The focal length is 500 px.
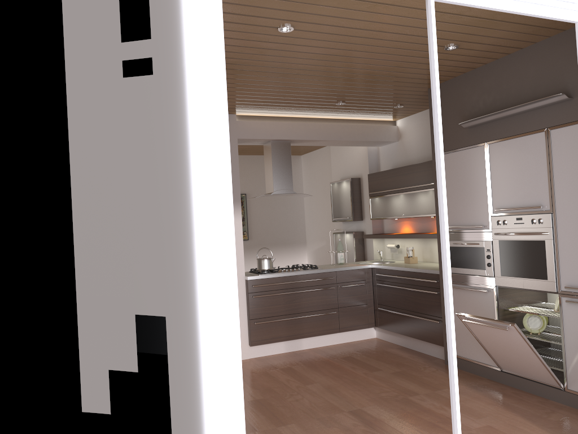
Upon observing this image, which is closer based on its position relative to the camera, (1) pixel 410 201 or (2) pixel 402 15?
(2) pixel 402 15

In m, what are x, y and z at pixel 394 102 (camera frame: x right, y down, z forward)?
(1.13, -1.24, 5.40)

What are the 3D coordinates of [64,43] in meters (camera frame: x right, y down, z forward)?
(-0.76, -0.59, 1.70)

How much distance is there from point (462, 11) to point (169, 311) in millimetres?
2567

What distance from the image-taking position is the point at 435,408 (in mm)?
3755

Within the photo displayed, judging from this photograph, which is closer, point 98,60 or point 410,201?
point 98,60

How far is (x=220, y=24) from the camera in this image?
1950 millimetres

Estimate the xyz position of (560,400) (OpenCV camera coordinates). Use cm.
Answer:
(202, 136, 372)

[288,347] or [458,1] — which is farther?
[288,347]

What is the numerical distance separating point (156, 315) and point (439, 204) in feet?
4.58

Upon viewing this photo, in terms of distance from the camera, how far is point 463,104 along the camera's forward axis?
4.50 metres

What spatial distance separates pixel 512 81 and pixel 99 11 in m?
3.34

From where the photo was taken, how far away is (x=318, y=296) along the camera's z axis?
19.0 feet

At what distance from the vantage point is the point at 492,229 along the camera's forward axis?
13.9 ft

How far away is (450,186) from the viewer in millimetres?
4715

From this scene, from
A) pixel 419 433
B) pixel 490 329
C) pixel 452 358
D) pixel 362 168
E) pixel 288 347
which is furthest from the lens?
pixel 362 168

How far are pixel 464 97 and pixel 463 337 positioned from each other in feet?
7.18

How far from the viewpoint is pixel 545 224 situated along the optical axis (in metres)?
3.76

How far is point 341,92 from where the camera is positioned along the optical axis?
4876 millimetres

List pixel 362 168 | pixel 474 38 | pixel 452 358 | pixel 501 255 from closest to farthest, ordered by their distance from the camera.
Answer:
pixel 452 358
pixel 474 38
pixel 501 255
pixel 362 168

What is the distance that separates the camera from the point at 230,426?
190cm

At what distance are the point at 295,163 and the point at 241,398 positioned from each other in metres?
7.32

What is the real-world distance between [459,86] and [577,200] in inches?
60.8
